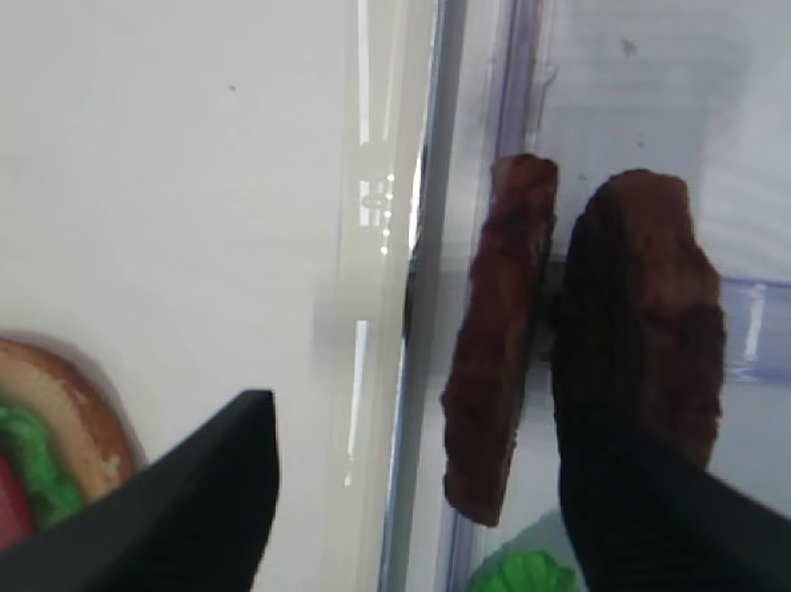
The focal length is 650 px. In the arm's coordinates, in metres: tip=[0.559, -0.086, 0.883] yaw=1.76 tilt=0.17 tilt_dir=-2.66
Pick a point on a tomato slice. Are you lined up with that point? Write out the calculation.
Tomato slice: at (12, 526)
Where the gripper would land: (431, 313)
Offset right in the image ≈ -0.127 m
Offset up in the image ≈ -0.060 m
Image right, in the arm's axes = (cos(yaw), sin(yaw)) = (cos(1.76), sin(1.76)) = (-0.188, 0.982)
Image up, in the arm's axes = (-sin(yaw), cos(yaw)) = (-0.982, -0.188)
Move = offset right * image right + offset up * image up = -0.127 * (-0.188, 0.982) + (-0.060) * (-0.982, -0.188) = (0.083, -0.113) m
New position = tip + move = (0.559, -0.086) + (0.083, -0.113) = (0.642, -0.199) m
Distance to move = sqrt(0.083^2 + (-0.113)^2) = 0.140 m
Lined up (within 0.02 m)? 0.140 >= 0.02, so no
